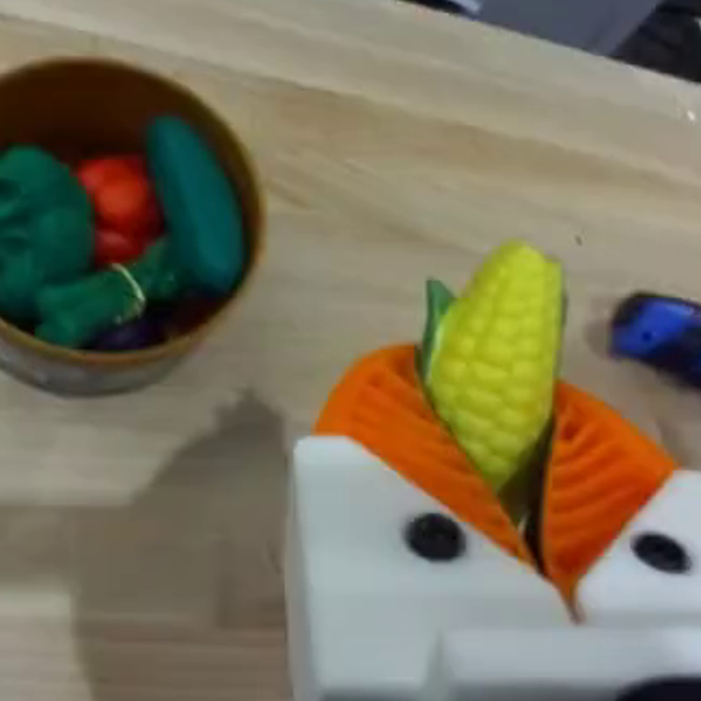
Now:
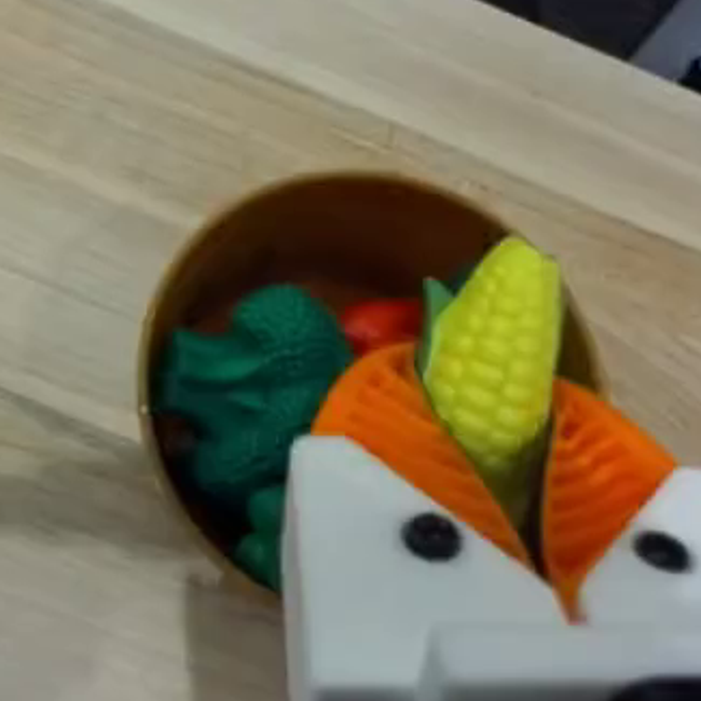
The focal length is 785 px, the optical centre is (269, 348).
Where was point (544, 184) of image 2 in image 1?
[222, 64]
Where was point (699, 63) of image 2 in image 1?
out of view
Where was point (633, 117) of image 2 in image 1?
[279, 3]
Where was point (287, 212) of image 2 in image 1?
[14, 100]
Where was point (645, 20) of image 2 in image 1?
out of view
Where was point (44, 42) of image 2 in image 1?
out of view
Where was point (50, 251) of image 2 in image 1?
out of view
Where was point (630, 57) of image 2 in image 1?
out of view
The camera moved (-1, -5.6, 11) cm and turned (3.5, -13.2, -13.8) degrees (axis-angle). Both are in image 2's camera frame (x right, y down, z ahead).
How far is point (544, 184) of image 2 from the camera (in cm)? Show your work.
Same point in image 1: (222, 64)
Lens distortion: small
Corrected for the turn = (222, 64) rotated by (-3.5, 13.2, 13.8) degrees = (466, 130)
Parallax in x = 466 - 544 = -78 px
Pixels from centre = 466 - 269 = 197 px
Depth = (focal length × move right - pixels from centre × move ahead) / parallax = (785 × (-1) - 197 × 11) / (-78) = (-785 - 2167) / (-78) = -2952 / (-78) = 37.8 cm
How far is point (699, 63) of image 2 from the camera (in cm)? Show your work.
Same point in image 1: out of view, so can't triangulate
Depth by eye ≈ 124.3 cm
